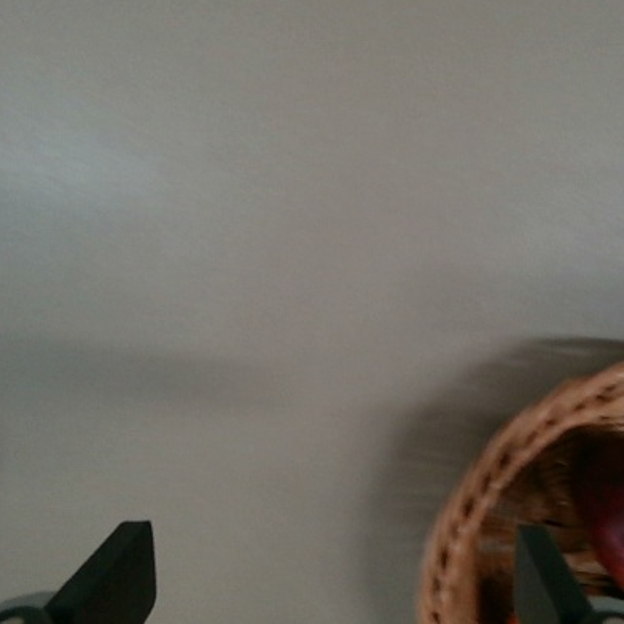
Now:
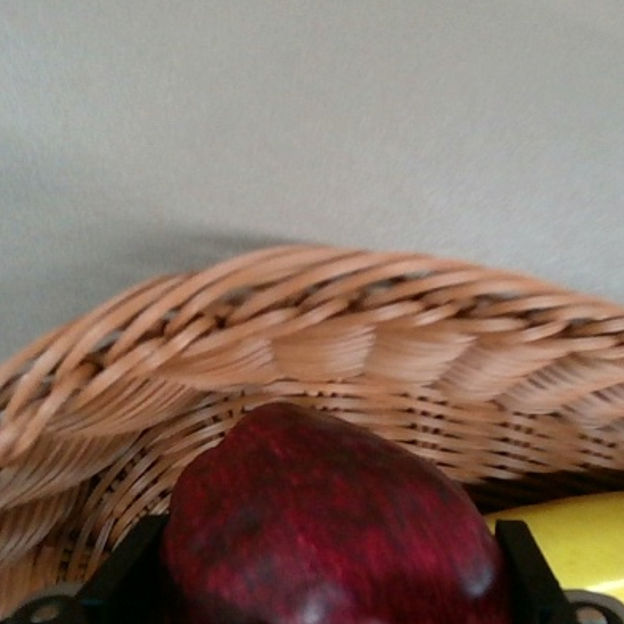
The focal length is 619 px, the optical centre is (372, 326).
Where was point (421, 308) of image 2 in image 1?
out of view
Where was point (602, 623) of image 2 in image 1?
on the gripper
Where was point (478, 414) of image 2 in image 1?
out of view
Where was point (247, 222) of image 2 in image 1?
[570, 330]
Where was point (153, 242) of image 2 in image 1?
[521, 346]
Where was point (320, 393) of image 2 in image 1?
[620, 424]
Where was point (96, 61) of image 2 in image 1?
[490, 256]
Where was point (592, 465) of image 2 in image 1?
out of view
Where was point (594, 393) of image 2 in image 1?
out of view
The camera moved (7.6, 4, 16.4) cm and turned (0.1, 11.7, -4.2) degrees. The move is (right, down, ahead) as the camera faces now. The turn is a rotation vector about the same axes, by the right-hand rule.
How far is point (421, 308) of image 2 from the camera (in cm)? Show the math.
Match in image 1: out of view, so can't triangulate
Estimated depth: about 14.3 cm
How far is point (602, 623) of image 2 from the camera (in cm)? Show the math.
Match in image 1: it moves with the camera, so can't triangulate
Estimated depth: about 10.6 cm
